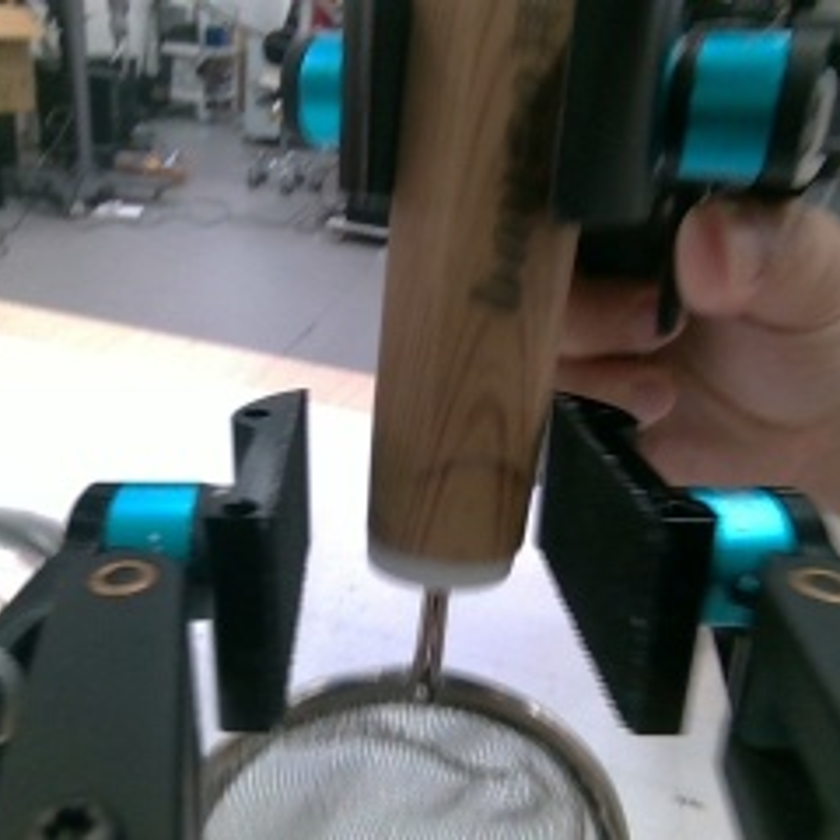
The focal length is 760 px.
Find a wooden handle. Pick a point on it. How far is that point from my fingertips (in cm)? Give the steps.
Where the fingertips would meet: pixel (422, 461), depth ≈ 11.2 cm
Wooden handle: pixel (481, 243), depth ≈ 8.7 cm
Forward = object depth - fingertip depth = 8.7 - 11.2 = -2.5 cm
Right of the fingertips ≈ 0.4 cm
Down from the fingertips ≈ -2.6 cm
Distance = sqrt(forward^2 + right^2 + down^2) = sqrt((-2.5)^2 + 0.4^2 + (-2.6)^2) = 3.6 cm
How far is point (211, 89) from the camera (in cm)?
465.4
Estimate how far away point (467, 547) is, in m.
0.10
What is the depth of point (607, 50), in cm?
8.2
